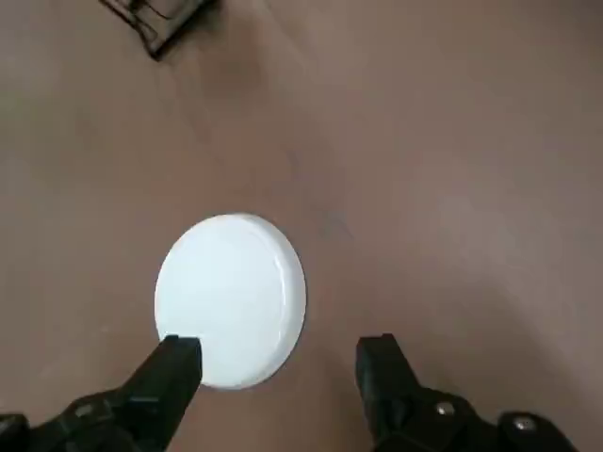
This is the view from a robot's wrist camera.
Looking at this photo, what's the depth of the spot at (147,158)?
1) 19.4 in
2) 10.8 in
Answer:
1
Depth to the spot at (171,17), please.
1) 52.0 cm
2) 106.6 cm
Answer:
1
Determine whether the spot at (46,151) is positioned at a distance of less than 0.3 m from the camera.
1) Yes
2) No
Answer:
2
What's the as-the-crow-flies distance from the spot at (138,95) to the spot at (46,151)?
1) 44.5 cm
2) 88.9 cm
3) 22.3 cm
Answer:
3
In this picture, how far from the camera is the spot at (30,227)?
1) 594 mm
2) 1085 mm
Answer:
1
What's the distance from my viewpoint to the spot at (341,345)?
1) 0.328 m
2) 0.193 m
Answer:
1
